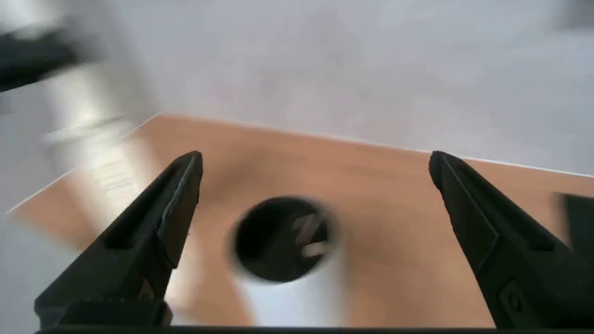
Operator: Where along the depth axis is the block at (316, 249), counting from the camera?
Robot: Somewhere near 0.388 m.
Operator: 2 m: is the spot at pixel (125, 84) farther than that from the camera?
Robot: No.
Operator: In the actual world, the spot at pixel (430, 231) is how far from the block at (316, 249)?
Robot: About 0.337 m.
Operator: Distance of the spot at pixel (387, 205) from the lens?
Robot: Around 0.695 m.
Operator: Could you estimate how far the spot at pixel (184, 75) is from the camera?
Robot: 1.042 m from the camera.
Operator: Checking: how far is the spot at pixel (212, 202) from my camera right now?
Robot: It's roughly 0.809 m from the lens.
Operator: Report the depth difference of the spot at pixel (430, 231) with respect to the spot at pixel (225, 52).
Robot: Just about -0.282 m.
